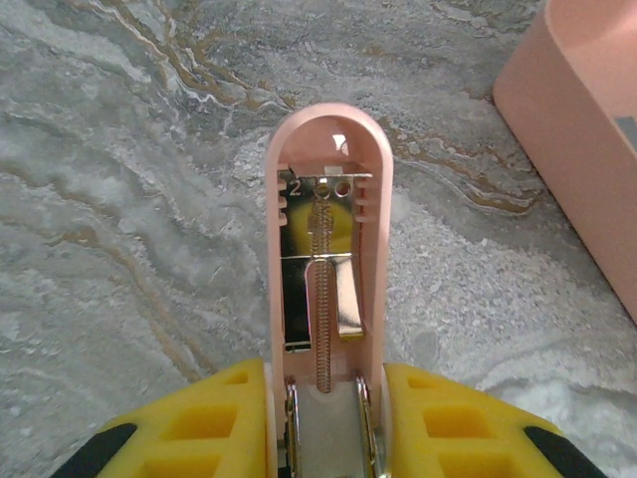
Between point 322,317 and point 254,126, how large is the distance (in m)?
0.10

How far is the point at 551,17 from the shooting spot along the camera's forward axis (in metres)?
0.15

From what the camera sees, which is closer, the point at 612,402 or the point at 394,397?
the point at 394,397

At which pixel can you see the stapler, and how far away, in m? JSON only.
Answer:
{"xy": [323, 229], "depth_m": 0.074}

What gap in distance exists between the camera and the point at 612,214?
144mm

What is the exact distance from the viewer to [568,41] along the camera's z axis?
0.619 ft

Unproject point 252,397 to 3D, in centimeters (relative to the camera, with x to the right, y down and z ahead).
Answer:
(-1.3, 2.9, 7.2)

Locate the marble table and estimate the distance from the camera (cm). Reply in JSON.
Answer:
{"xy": [120, 199], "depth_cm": 13.6}

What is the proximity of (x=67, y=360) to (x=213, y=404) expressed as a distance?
7.8 centimetres

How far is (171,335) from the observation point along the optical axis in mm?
128

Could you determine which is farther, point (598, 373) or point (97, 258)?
point (598, 373)

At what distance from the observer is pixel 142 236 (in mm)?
134

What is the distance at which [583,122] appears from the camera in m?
0.14

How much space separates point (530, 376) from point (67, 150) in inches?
7.44

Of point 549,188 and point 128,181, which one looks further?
point 549,188

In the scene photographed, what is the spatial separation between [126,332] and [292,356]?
0.247 ft

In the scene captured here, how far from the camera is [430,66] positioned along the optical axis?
0.18 m

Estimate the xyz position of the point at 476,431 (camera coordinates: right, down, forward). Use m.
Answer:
(0.027, 0.033, 0.067)

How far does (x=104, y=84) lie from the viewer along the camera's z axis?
0.481 feet
